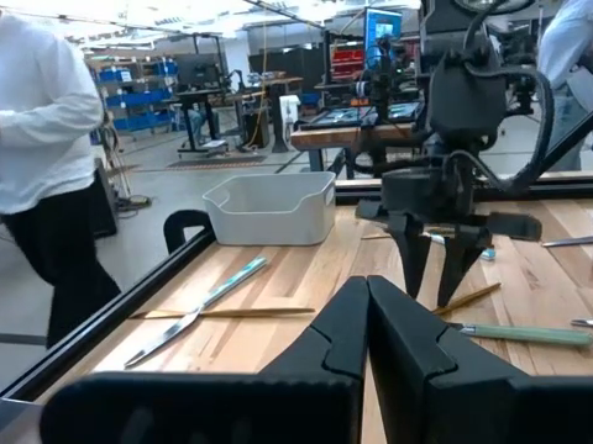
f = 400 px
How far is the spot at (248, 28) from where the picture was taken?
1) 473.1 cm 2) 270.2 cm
1) 473.1 cm
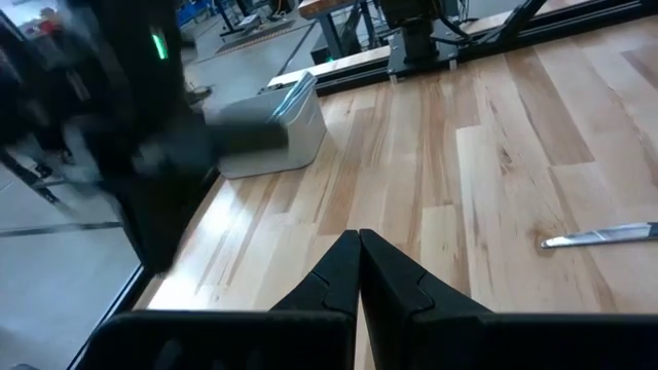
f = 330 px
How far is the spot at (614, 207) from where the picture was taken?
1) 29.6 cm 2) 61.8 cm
1) 29.6 cm
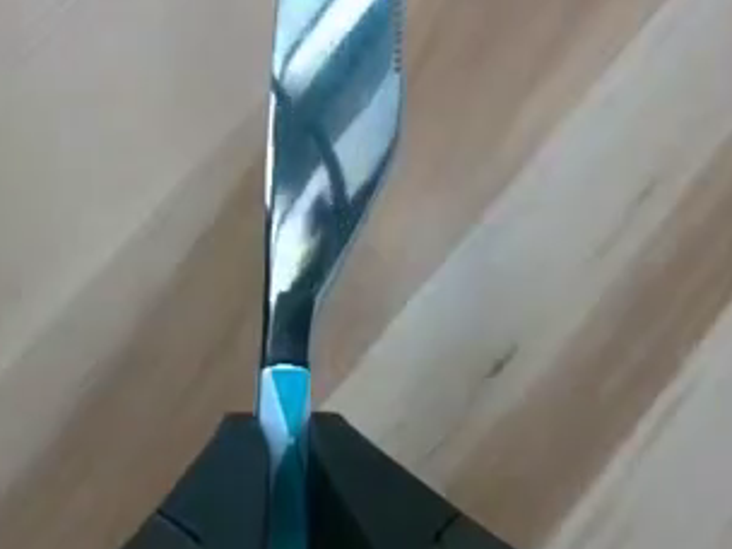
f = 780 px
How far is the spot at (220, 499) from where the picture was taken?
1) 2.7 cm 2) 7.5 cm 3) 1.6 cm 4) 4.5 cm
2) 7.5 cm
